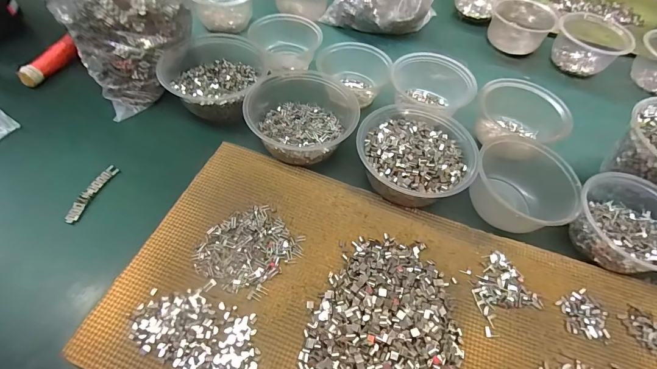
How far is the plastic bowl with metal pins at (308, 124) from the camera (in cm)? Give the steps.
Endpoints: (242, 114), (360, 114)
Real span: about 15.1 cm
Apparent span = 360 - 242 = 118 px
Focal length: about 340 px
Distance from the camera = focal length * real span / apparent span = 340 * 15.1 / 118 = 43.5 cm
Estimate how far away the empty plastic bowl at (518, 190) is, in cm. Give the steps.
Endpoints: (468, 187), (581, 187)
Real span: about 13.2 cm
Apparent span = 581 - 468 = 113 px
Distance from the camera = focal length * real span / apparent span = 340 * 13.2 / 113 = 39.7 cm
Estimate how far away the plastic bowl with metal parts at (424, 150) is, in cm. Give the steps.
Endpoints: (357, 154), (478, 154)
Real span: about 14.6 cm
Apparent span = 478 - 357 = 121 px
Distance from the camera = focal length * real span / apparent span = 340 * 14.6 / 121 = 41.0 cm
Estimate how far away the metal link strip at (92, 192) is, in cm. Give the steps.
Endpoints: (114, 165), (65, 222)
Real span: about 8.4 cm
Apparent span = sqrt((114 - 65)^2 + (222 - 165)^2) = 75 px
Distance from the camera = focal length * real span / apparent span = 340 * 8.4 / 75 = 38.1 cm
